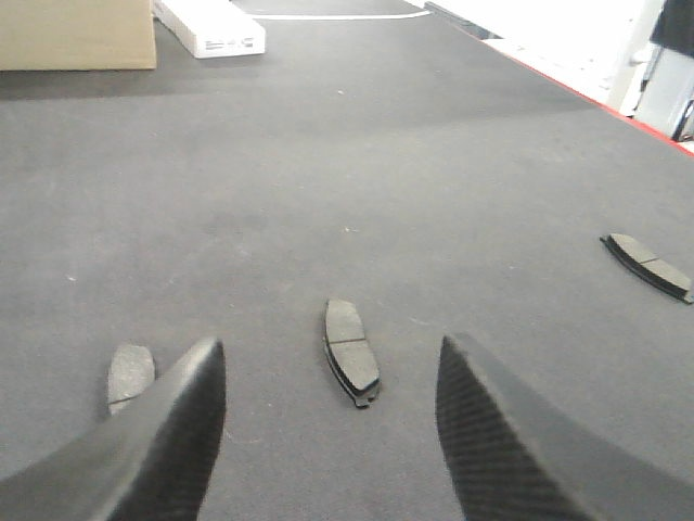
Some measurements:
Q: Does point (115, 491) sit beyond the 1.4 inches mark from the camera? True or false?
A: true
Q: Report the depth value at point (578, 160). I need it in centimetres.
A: 80.1 centimetres
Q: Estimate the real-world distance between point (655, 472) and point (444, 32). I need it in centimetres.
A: 138.7 centimetres
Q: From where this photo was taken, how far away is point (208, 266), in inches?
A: 20.7 inches
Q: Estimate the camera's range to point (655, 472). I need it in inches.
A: 2.9 inches
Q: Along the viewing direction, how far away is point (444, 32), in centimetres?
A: 132.9 centimetres
